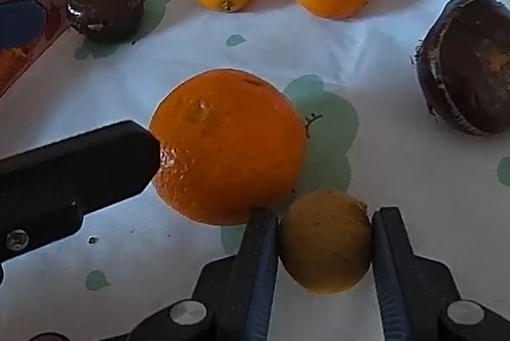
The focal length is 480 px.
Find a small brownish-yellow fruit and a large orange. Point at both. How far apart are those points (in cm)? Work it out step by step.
Small brownish-yellow fruit: pixel (325, 228), depth ≈ 11.1 cm
Large orange: pixel (231, 138), depth ≈ 12.3 cm
Gap across the image ≈ 3.2 cm
Depth gap = 12.3 − 11.1 = 1.2 cm
Distance = √(gap across the image² + depth gap²) = √(3.2² + 1.2²) = 3.4 cm
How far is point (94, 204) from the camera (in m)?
0.092
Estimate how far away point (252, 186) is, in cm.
12.4
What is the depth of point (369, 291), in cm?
12.1
